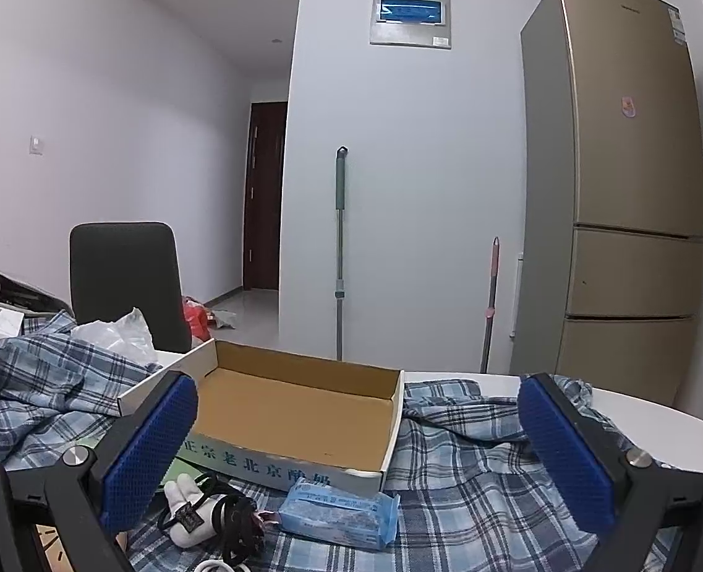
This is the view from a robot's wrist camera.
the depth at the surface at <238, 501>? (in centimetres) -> 19.7 cm
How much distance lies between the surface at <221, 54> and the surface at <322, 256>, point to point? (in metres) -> 2.856 m
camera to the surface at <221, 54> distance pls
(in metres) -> 3.021 m
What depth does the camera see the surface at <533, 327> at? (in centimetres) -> 121.2 cm
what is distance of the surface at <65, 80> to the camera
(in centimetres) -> 135.7 cm
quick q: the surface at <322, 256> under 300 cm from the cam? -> Yes
